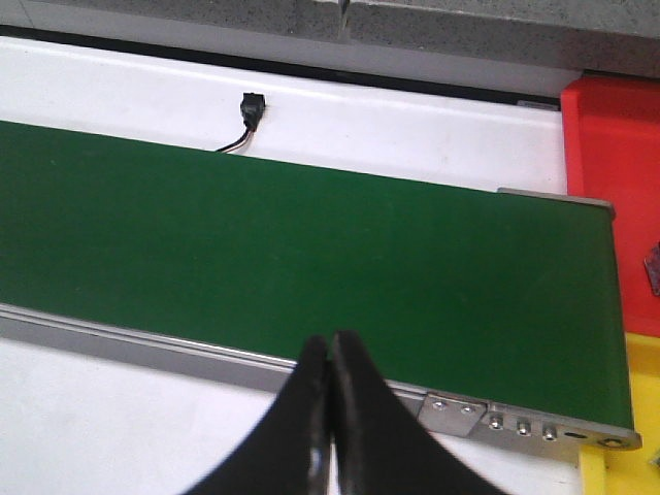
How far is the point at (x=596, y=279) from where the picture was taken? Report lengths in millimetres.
about 317 millimetres
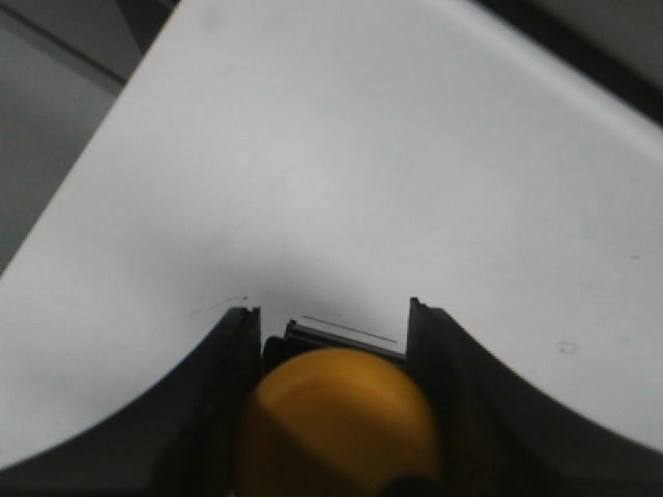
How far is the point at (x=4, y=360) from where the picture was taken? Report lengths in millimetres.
about 206 millimetres
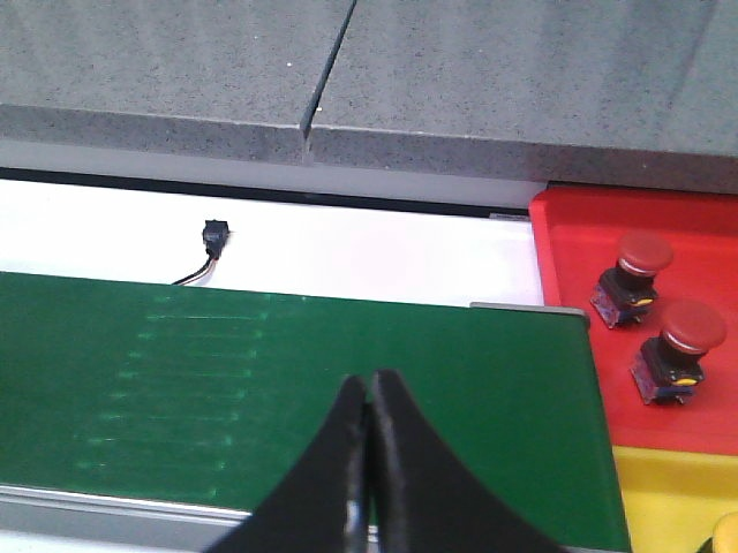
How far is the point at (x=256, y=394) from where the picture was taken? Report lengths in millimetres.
about 339 millimetres
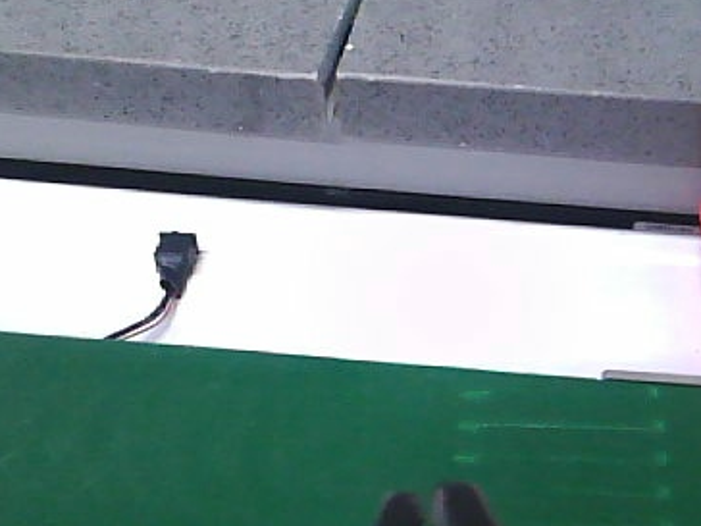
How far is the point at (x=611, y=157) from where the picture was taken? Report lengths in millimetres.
about 501 millimetres
